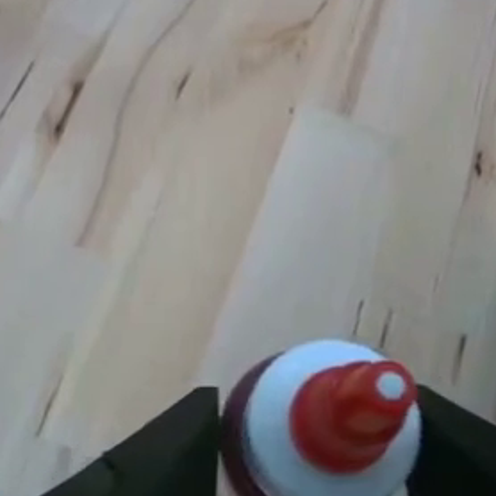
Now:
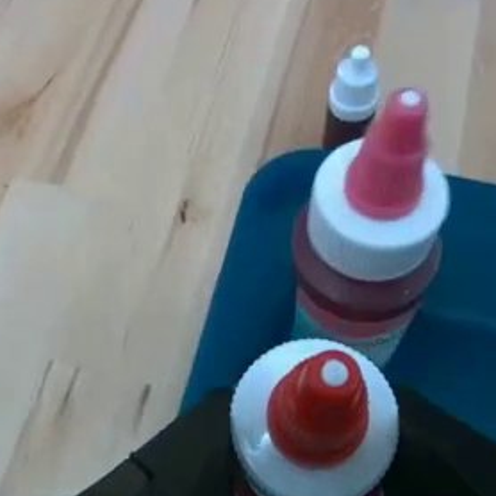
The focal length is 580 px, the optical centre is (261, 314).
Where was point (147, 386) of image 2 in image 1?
[463, 336]
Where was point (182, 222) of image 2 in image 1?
[478, 175]
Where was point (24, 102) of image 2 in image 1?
[299, 23]
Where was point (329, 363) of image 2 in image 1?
moved
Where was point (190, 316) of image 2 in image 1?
out of view
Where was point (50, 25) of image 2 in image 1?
out of view
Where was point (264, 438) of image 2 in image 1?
moved
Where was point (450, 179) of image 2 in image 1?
out of view
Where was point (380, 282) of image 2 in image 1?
out of view
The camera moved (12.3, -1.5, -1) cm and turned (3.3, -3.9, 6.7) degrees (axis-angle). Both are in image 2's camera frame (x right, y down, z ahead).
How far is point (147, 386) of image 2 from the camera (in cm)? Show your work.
Match in image 1: (463, 336)
Lens distortion: small
Without the rotation = (463, 336) rotated by (-3.3, 3.9, -6.7) degrees = (512, 344)
Parallax in x = 512 − 147 = 365 px
Pixels from centre = 512 − 261 = 251 px
Depth = (focal length × move right − pixels from centre × move ahead) / parallax = (580 × 12.3 − 251 × (-1)) / 365 = (7134 − (-251)) / 365 = 7385 / 365 = 20.2 cm
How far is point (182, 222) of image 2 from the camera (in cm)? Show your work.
Match in image 1: (478, 175)
Lens distortion: small
Without the rotation = (478, 175) rotated by (-3.3, 3.9, -6.7) degrees = (505, 180)
Parallax in x = 505 − 182 = 323 px
Pixels from centre = 505 − 261 = 244 px
Depth = (focal length × move right − pixels from centre × move ahead) / parallax = (580 × 12.3 − 244 × (-1)) / 323 = (7134 − (-244)) / 323 = 7378 / 323 = 22.8 cm
